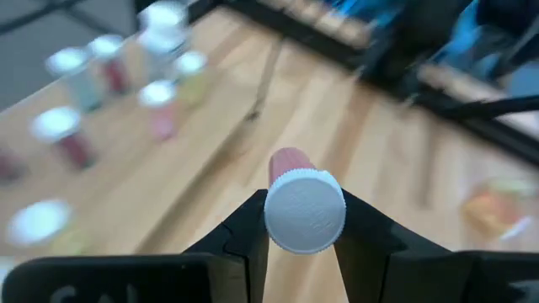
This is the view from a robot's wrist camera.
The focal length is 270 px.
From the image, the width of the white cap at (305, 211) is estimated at 2.4 cm.
